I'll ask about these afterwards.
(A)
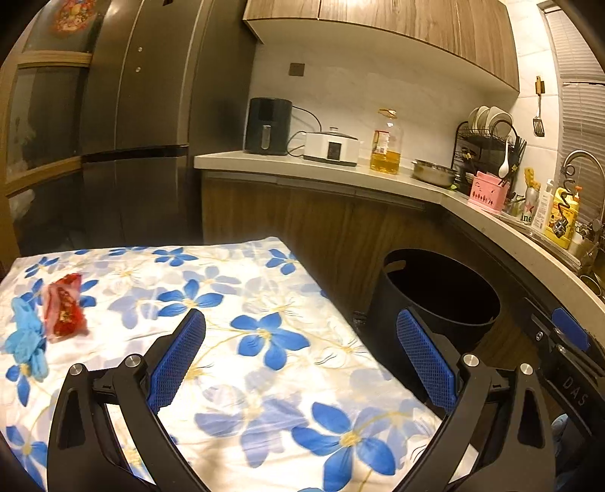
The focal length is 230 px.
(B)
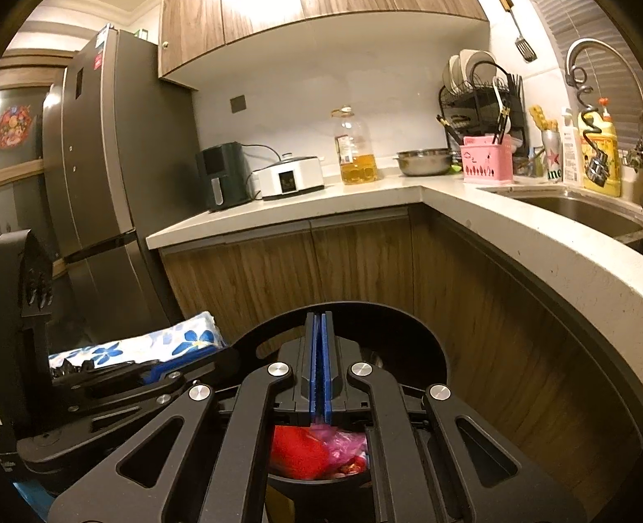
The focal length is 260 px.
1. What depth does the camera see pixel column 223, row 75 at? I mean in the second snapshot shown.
0.990 meters
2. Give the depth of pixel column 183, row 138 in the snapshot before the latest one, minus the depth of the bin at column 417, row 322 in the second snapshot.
0.466 meters
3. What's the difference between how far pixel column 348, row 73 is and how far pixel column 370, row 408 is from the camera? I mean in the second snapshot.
0.934 meters
